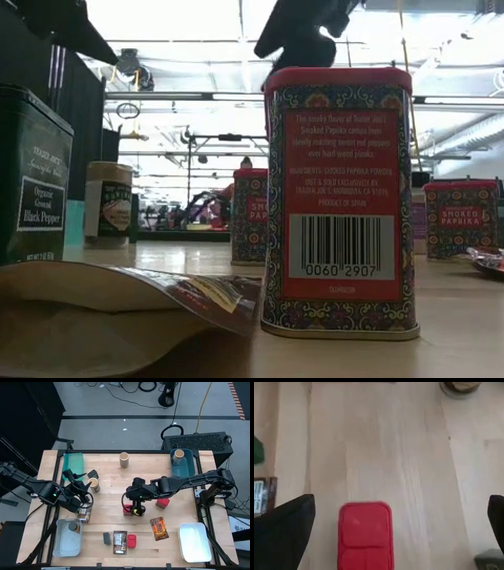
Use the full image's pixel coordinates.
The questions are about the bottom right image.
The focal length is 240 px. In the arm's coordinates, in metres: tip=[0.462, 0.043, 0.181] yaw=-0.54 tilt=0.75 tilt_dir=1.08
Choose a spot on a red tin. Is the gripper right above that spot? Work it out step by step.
Red tin: pixel (364, 541)
Spot straight below the gripper: (395, 537)
Error right in the picture ≈ -0.028 m
Error up in the picture ≈ -0.010 m
Picture right, in the arm's axes = (cos(yaw), sin(yaw)) = (cos(-0.54), sin(-0.54)) = (0.858, -0.514)
Picture up, in the arm's axes = (-sin(yaw), cos(yaw)) = (0.514, 0.858)
Move = error right × picture right + error up × picture up = -0.028 × (0.858, -0.514) + (-0.010) × (0.514, 0.858) = (-0.029, 0.006) m
New position = tip + move = (0.462, 0.043) + (-0.029, 0.006) = (0.433, 0.049) m
Distance to move = √((-0.029)² + 0.006²) = 0.030 m
Lined up (within 0.02 m)? 0.030 ≥ 0.02, so no
